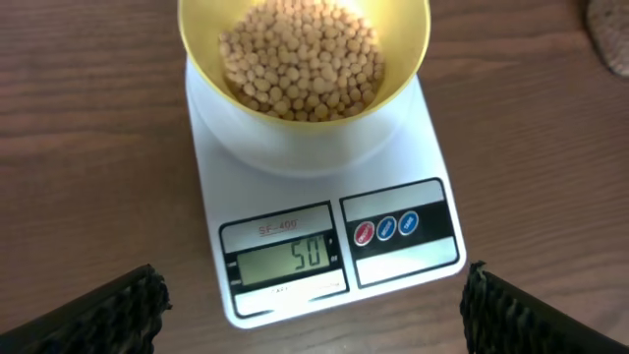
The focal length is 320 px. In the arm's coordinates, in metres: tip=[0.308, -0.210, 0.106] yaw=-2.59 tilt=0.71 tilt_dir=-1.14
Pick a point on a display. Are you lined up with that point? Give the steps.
Display: pixel (293, 257)
Where the gripper would land if lowered vertically: (299, 275)
Error right in the picture: about -0.004 m
Error up in the picture: about 0.011 m
Picture right, in the arm's axes = (cos(yaw), sin(yaw)) = (cos(-2.59), sin(-2.59)) = (-0.852, -0.524)
Picture up, in the arm's axes = (-sin(yaw), cos(yaw)) = (0.524, -0.852)
Move = error right * picture right + error up * picture up = -0.004 * (-0.852, -0.524) + 0.011 * (0.524, -0.852) = (0.009, -0.007) m
Goal = tip + move = (0.308, -0.210) + (0.009, -0.007) = (0.317, -0.217) m
Length of the move = sqrt(0.009^2 + (-0.007)^2) = 0.011 m
Lined up (within 0.02 m)? 0.011 < 0.02, so yes
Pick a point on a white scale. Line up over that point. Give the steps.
White scale: pixel (330, 240)
Where the gripper would land if lowered vertically: (299, 275)
Error right in the picture: about 0.018 m
Error up in the picture: about 0.020 m
Picture right, in the arm's axes = (cos(yaw), sin(yaw)) = (cos(-2.59), sin(-2.59)) = (-0.852, -0.524)
Picture up, in the arm's axes = (-sin(yaw), cos(yaw)) = (0.524, -0.852)
Move = error right * picture right + error up * picture up = 0.018 * (-0.852, -0.524) + 0.020 * (0.524, -0.852) = (-0.005, -0.026) m
Goal = tip + move = (0.308, -0.210) + (-0.005, -0.026) = (0.303, -0.236) m
Length of the move = sqrt((-0.005)^2 + (-0.026)^2) = 0.026 m
Lined up to begin with (within 0.02 m)? 0.026 >= 0.02, so no
